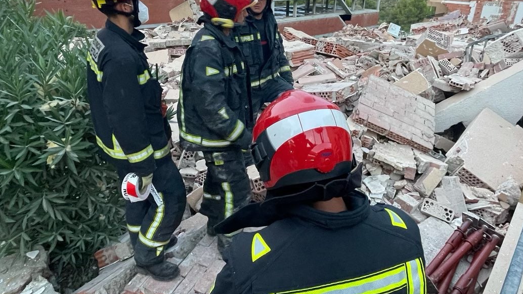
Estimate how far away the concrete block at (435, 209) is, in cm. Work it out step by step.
Opposite edges: (421, 203), (454, 217)
Physical size ≈ 37.5 cm
Apparent size = √((454 − 421)² + (217 − 203)²) = 36 px
Focal length ≈ 340 px
Depth = focal length × physical size ÷ apparent size = 340 × 37.5 ÷ 36 = 354.2 cm
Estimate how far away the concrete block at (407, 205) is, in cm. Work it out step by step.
Opposite edges: (395, 198), (418, 207)
Physical size ≈ 26.5 cm
Apparent size = √((418 − 395)² + (207 − 198)²) = 25 px
Depth = focal length × physical size ÷ apparent size = 340 × 26.5 ÷ 25 = 360.4 cm
